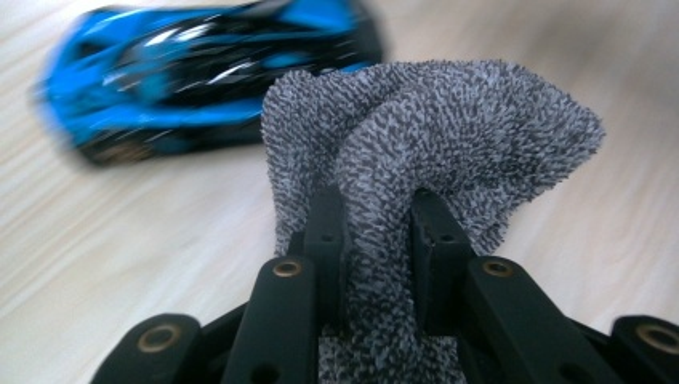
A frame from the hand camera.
Less than 4 centimeters from the camera: is that where the bunched grey cloth at (433, 151) is? No
Give the depth of the point at (572, 53) relative to the camera. Use centimetres. No need to be exact. 22 centimeters
How far into the scene is the point at (404, 60), counting from the camera in centimetres? No need to be exact. 20 centimeters
Say the depth of the point at (337, 48). Use centimetres. No need to be exact. 16 centimeters
What's the distance from my viewpoint to the point at (470, 200) in centimetres? No need to be exact. 9 centimeters
Depth estimate for the point at (399, 220), please. Use centimetres. No need to be exact. 8 centimeters
Is the point at (281, 186) out past 4 centimeters from the camera? Yes
